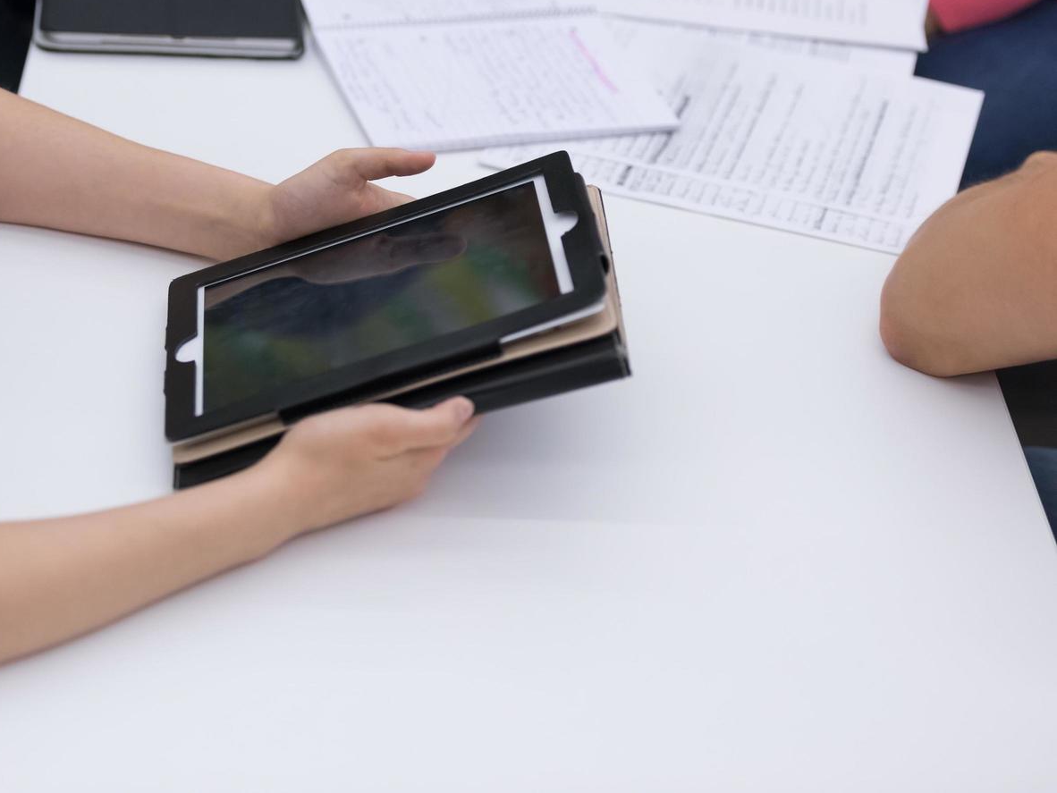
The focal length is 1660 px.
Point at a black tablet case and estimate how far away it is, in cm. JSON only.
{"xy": [468, 384], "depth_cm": 87.9}
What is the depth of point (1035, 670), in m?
0.887
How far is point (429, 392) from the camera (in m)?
0.885
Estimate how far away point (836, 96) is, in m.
1.213
